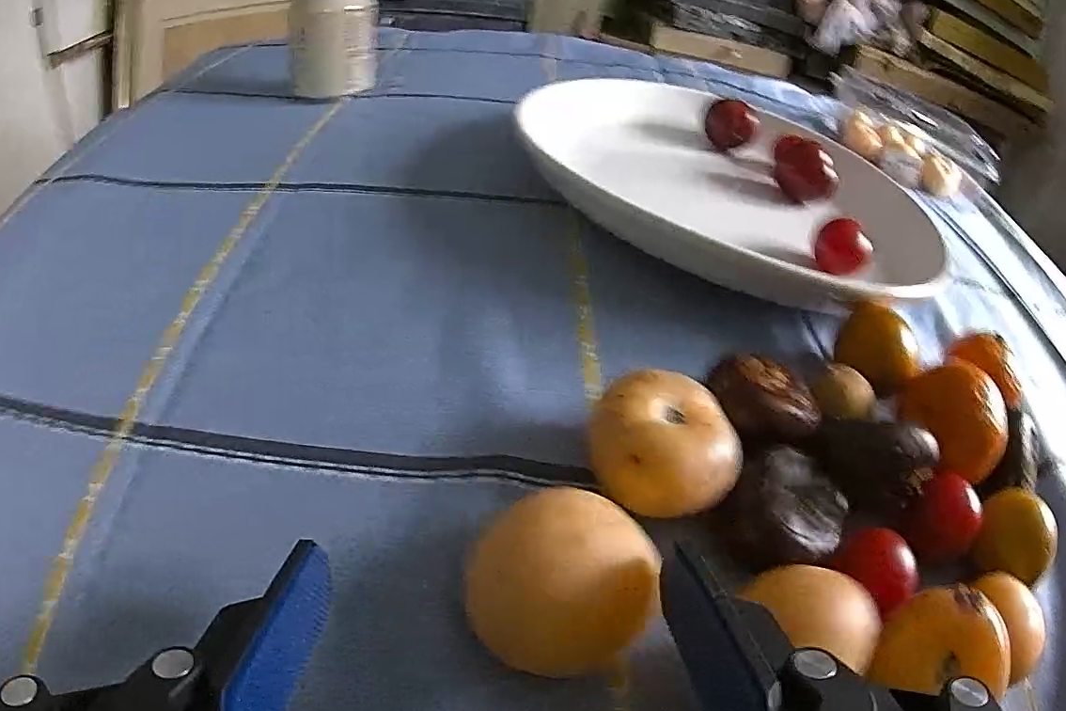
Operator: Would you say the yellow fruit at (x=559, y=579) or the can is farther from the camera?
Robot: can
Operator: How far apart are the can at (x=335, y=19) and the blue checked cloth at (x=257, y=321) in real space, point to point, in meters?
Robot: 0.265
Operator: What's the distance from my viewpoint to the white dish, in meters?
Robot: 0.321
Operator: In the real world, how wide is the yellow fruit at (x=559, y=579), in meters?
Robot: 0.043
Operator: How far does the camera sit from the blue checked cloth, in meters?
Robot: 0.202
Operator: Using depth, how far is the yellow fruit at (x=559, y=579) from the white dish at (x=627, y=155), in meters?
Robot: 0.284
